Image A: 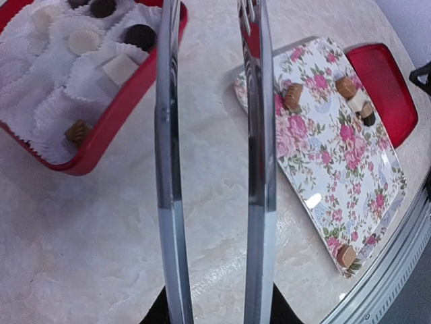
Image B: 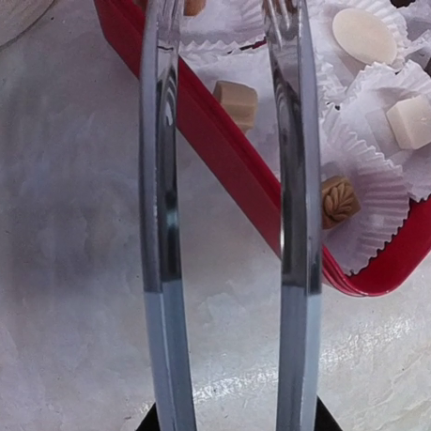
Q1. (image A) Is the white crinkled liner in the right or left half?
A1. Left.

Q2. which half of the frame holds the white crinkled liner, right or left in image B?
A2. Right.

